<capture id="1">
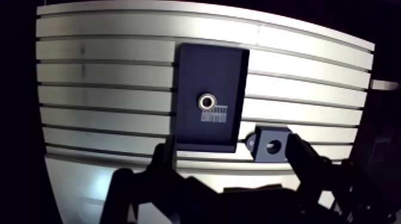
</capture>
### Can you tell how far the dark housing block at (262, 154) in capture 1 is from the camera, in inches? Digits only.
18.5

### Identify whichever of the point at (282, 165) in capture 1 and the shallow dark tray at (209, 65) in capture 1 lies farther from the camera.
point at (282, 165) in capture 1

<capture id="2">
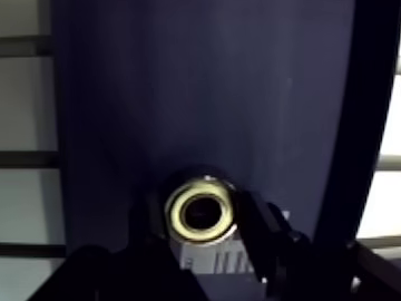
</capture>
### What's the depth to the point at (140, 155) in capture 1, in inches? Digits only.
19.3

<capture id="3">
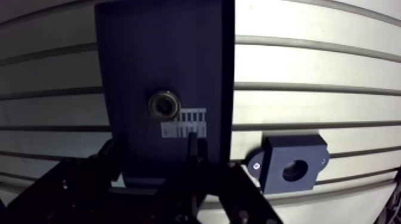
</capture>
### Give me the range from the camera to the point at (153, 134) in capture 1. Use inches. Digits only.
18.8

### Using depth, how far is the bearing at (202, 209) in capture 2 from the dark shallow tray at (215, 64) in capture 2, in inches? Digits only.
2.4

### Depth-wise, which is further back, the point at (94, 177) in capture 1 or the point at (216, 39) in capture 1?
point at (94, 177) in capture 1

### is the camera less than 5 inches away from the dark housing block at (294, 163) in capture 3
no

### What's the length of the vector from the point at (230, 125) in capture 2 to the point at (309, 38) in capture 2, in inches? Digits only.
1.9

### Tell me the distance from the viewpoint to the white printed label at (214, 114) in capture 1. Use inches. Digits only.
18.0

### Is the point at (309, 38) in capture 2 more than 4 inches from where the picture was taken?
yes

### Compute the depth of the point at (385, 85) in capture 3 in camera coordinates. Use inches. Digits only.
9.2

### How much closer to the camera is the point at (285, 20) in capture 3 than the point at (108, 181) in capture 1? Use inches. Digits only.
11.2

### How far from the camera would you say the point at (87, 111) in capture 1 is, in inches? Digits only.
17.7

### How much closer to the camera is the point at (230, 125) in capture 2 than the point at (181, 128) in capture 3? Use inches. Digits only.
3.1

